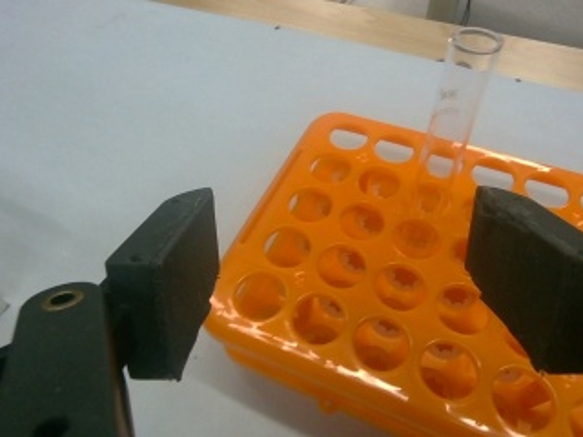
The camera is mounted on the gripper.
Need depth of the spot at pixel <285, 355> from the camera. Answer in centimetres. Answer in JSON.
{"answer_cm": 13}
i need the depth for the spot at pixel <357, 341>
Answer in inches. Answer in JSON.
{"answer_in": 5}
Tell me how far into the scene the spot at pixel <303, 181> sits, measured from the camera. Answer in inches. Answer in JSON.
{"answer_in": 7}
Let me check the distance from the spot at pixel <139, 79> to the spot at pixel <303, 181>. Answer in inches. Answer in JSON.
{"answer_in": 8}
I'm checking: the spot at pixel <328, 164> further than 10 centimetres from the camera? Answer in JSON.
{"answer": true}
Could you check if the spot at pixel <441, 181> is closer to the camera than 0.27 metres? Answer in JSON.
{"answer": true}
